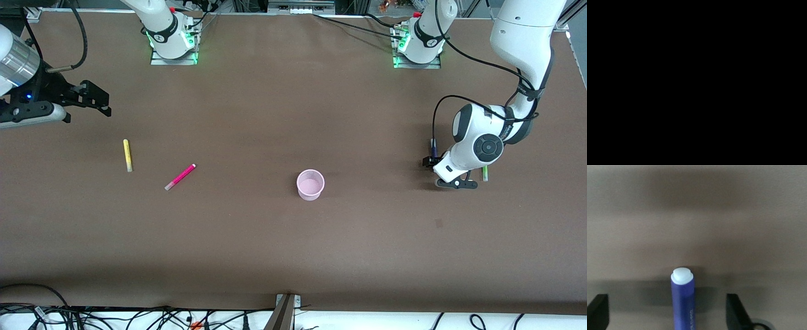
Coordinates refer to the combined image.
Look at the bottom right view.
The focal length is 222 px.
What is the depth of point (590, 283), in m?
0.164
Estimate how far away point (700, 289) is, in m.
0.157
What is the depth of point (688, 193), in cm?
13.6
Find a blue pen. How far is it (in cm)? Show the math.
Position in the image: (683, 312)
Opposite edges: (673, 309), (694, 309)
Apparent size = 694 − 673 = 21 px
Physical size ≈ 1.5 cm
Depth = focal length × physical size / apparent size = 222 × 1.5 / 21 = 15.9 cm
